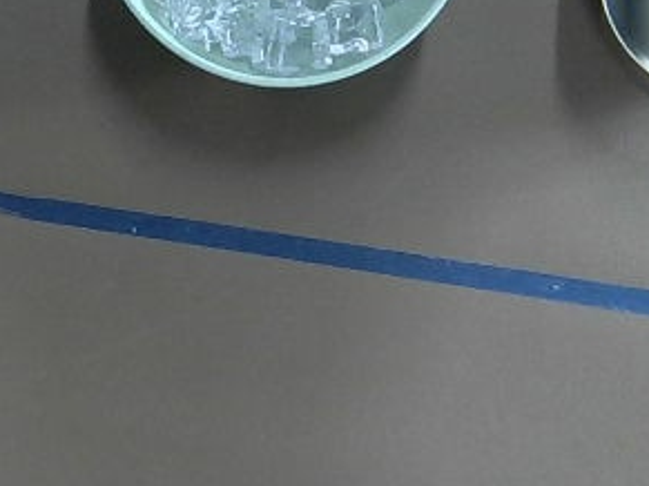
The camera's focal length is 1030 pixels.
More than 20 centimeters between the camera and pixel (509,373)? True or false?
true

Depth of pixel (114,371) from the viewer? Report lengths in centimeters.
That's 41.6 centimeters.

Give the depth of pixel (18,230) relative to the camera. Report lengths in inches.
Looks like 16.1 inches.

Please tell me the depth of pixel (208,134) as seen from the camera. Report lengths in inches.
Around 16.3 inches.

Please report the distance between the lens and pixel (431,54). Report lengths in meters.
That's 0.417 meters.

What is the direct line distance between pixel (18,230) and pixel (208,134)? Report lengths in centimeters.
Just about 8.6 centimeters.

